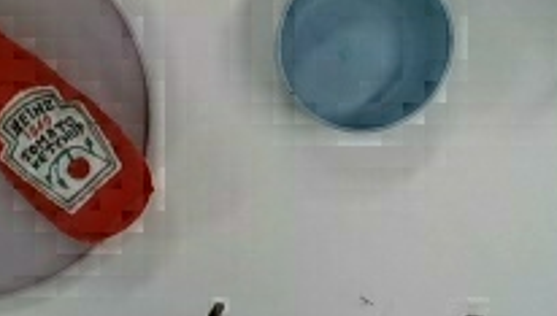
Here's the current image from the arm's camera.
[request] Calculate the distance from the blue bowl at column 366, row 41 to the spot at pixel column 204, row 44. If something is missing from the image, reply "absent".
[reply] Somewhere around 10.7 cm.
[request] Give me the range from the camera to the spot at pixel column 536, row 217.
[reply] Somewhere near 57.9 cm.
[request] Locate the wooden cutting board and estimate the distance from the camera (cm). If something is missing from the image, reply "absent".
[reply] absent
